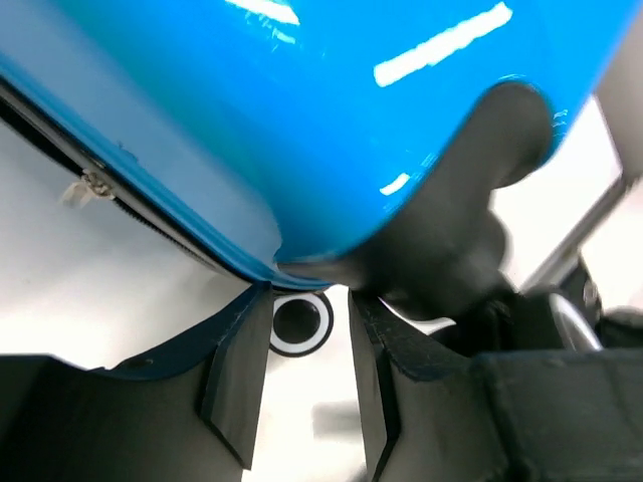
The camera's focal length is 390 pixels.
| estimated depth of the spot at pixel column 7, row 154 | 23.5 cm |
| depth reading for the spot at pixel column 255, row 40 | 7.3 cm |
| farther-by the spot at pixel column 59, row 209 vs the spot at pixel column 274, row 54 | 17.3 cm |
| distance camera to the spot at pixel column 263, row 315 | 13.0 cm |
| estimated 3D distance, the spot at pixel column 59, row 209 to the spot at pixel column 263, row 315 | 19.5 cm |
